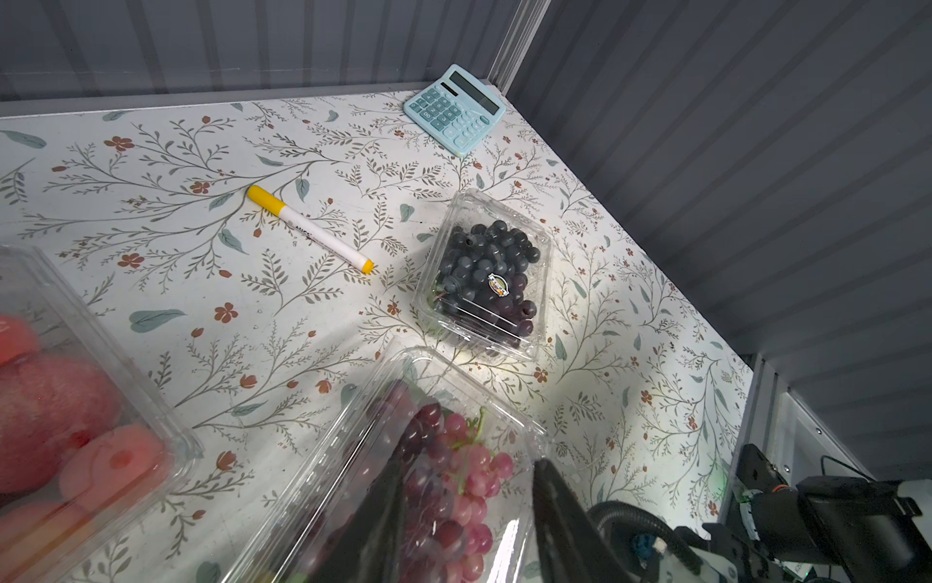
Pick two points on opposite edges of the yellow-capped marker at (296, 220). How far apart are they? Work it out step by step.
Actual size ≈ 14.4 cm
Edges: (248, 189), (372, 269)
Apparent size = sqrt((372 - 248)^2 + (269 - 189)^2) = 148 px
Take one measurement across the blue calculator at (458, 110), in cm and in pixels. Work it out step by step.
Actual size ≈ 11.7 cm
Edges: (430, 86), (485, 134)
Apparent size = sqrt((485 - 430)^2 + (134 - 86)^2) = 73 px
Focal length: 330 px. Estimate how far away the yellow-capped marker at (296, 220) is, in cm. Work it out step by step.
Distance = focal length * actual size / apparent size = 330 * 14.4 / 148 = 32.1 cm
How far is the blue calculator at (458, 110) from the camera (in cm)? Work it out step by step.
Distance = focal length * actual size / apparent size = 330 * 11.7 / 73 = 52.9 cm
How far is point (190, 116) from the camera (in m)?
0.354
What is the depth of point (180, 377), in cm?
24.3
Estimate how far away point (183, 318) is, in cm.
26.1
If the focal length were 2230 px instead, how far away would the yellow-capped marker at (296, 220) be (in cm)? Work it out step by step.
Distance = focal length * actual size / apparent size = 2230 * 14.4 / 148 = 217.0 cm
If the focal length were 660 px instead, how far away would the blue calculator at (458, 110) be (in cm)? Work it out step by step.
Distance = focal length * actual size / apparent size = 660 * 11.7 / 73 = 105.8 cm
